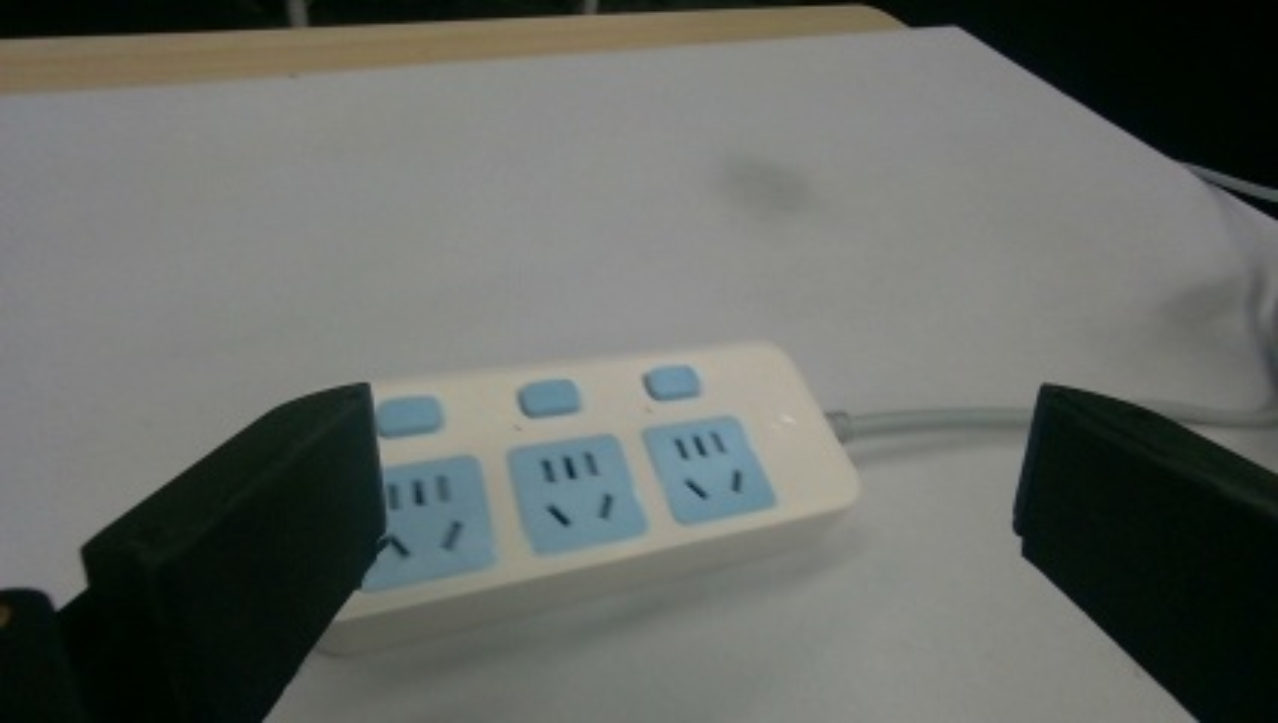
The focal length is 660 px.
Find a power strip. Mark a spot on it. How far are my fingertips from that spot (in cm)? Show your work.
Where the fingertips would meet: at (695, 405), depth ≈ 11.4 cm
Power strip: at (589, 477), depth ≈ 18.9 cm
Forward = object depth - fingertip depth = 18.9 - 11.4 = 7.5 cm
Right of the fingertips ≈ -2.4 cm
Down from the fingertips ≈ 2.6 cm
Total distance = √(forward² + right² + down²) = √(7.5² + (-2.4)² + 2.6²) = 8.3 cm
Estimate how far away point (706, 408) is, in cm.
21.7
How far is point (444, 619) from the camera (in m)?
0.173
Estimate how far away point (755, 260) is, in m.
0.323
